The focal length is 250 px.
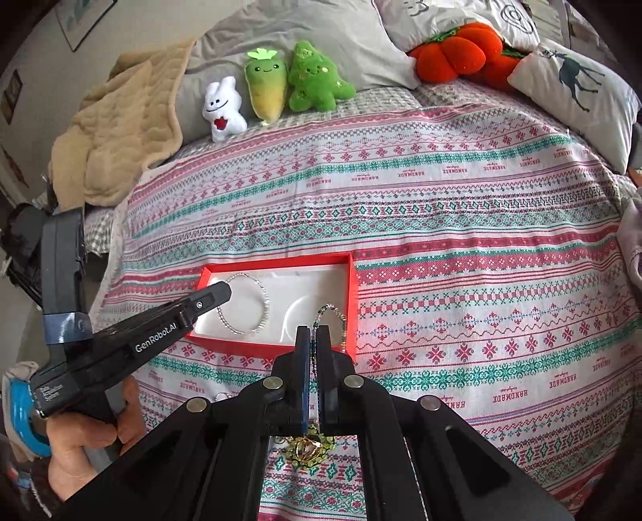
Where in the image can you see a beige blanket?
(116, 133)

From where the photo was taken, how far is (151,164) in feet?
1.889

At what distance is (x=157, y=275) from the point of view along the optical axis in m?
0.390

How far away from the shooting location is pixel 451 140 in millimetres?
320

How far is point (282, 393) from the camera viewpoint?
7.6cm

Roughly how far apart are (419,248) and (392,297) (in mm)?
66

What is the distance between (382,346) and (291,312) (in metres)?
0.097

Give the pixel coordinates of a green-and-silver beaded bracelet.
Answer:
(342,316)

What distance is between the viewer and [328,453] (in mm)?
186

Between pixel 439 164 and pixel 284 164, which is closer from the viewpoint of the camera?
pixel 439 164

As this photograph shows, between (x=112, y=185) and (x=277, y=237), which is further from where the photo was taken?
(x=112, y=185)

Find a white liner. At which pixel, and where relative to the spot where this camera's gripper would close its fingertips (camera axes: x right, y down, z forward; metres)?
(281, 297), offset (-0.035, -0.009, 0.123)

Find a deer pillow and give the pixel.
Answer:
(577, 93)

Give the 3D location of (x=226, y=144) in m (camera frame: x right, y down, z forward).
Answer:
(-0.203, -0.291, 0.492)

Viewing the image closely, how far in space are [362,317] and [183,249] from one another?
31.2 centimetres

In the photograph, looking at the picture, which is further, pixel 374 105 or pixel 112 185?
pixel 112 185

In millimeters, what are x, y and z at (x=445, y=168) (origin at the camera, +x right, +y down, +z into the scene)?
(200, -156, 312)

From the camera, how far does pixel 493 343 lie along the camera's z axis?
18.3cm

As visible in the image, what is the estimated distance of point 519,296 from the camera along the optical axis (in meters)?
0.197

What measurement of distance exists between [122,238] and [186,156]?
1.079ft

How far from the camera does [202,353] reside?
0.278 meters

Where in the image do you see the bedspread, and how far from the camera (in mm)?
[462,223], 265 mm

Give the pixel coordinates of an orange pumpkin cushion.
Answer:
[457,49]
